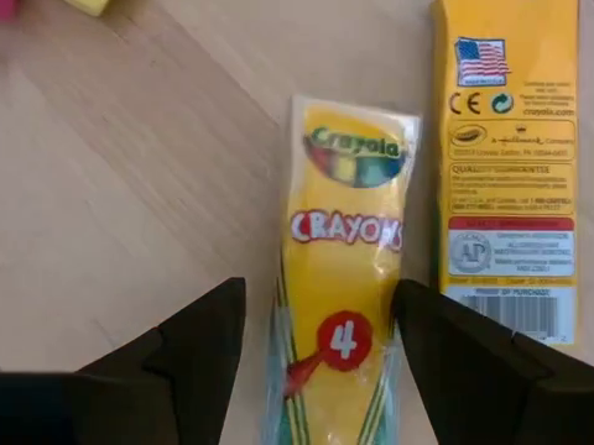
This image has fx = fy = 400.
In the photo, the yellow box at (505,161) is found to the right of the gripper.
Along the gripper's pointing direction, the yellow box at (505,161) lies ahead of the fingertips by 0.9 cm.
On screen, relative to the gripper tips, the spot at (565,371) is lower.
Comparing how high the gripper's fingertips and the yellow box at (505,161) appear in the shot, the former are lower.
